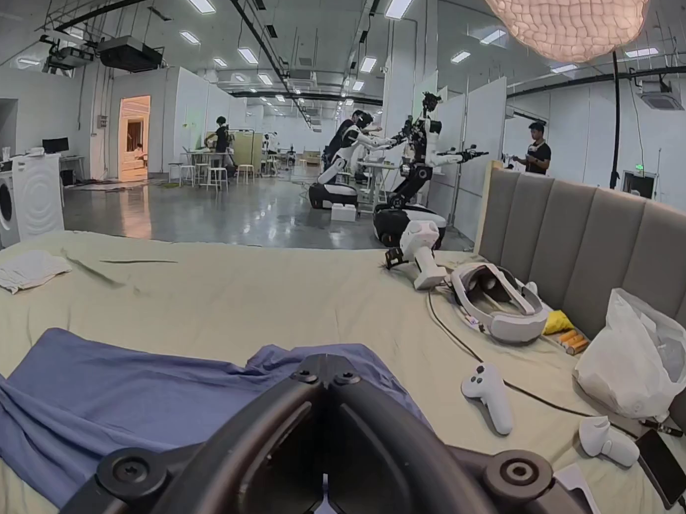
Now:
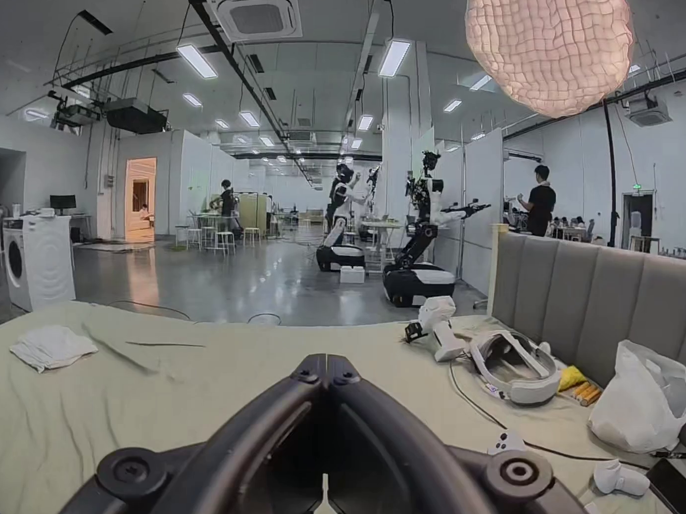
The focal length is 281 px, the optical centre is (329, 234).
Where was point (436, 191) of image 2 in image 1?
[434, 132]
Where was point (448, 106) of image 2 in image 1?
[455, 56]
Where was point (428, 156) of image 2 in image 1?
[428, 97]
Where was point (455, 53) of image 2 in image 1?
[467, 3]
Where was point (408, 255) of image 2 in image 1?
[400, 195]
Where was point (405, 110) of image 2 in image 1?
[409, 54]
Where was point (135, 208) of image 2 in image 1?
[130, 147]
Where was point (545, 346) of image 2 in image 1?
[532, 285]
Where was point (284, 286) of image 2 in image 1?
[277, 224]
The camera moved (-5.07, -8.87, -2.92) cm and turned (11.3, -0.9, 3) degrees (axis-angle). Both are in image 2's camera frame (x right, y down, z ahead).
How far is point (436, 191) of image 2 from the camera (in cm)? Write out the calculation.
In image 1: (434, 132)
Lens distortion: too large to triangulate
Depth by eye ≈ 241.9 cm
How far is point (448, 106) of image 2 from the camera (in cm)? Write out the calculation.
In image 1: (455, 56)
Lens distortion: too large to triangulate
Depth by eye ≈ 623.5 cm
